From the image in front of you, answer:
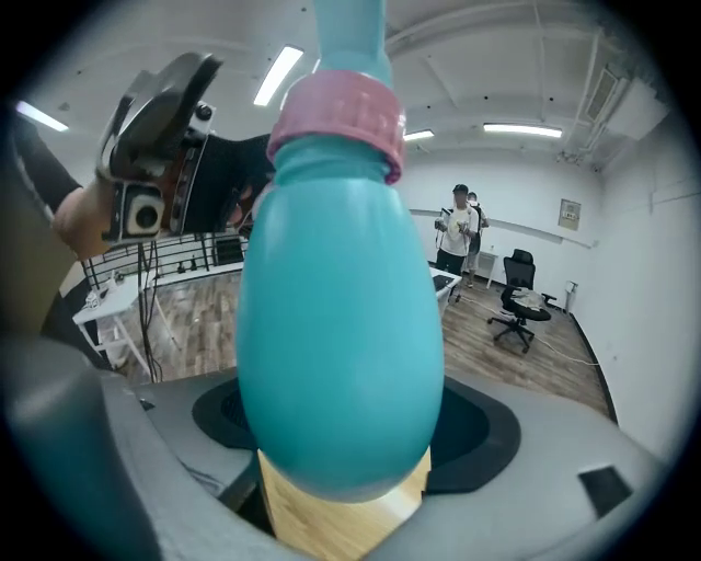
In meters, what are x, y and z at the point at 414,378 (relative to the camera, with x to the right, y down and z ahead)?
(0.036, 0.054, 0.080)

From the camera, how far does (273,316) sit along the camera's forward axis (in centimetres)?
8.1

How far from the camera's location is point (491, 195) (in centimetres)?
310.9

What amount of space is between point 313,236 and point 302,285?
25 mm

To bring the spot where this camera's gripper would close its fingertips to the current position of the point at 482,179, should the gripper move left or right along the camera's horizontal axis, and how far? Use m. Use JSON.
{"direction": "right", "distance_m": 3.402}

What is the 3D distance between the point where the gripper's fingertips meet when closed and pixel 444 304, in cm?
159.5

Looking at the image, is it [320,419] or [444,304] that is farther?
[444,304]

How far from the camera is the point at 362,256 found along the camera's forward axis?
0.081m

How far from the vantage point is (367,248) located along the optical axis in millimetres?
81

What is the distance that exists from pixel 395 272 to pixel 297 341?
2.41 inches

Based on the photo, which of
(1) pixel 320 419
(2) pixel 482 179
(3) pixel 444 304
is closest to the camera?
(1) pixel 320 419

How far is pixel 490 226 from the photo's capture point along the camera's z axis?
336.3 centimetres

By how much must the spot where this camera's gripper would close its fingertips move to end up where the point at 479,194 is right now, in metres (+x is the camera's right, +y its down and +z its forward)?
(3.353, -2.264, 3.213)

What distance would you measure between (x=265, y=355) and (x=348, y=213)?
89 millimetres

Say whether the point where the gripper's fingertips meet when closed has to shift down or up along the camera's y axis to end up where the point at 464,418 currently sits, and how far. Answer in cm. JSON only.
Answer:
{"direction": "down", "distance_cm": 4.4}

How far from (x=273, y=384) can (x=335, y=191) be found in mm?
112

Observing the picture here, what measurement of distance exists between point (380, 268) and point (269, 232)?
0.062 metres

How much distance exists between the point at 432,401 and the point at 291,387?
3.30 inches

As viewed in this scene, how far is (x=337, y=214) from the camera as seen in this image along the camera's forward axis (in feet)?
0.267

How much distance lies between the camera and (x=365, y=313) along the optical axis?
0.079 metres

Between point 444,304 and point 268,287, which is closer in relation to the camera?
point 268,287

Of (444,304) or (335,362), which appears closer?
(335,362)

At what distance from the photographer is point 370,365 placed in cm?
7.9

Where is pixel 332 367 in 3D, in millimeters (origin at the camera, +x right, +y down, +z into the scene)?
(-8, 44, 78)

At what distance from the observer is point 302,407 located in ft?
0.257

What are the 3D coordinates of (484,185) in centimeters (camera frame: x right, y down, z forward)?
(343.2, -239.8, 314.6)

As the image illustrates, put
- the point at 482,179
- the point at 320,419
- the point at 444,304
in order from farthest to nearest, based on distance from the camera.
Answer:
1. the point at 482,179
2. the point at 444,304
3. the point at 320,419
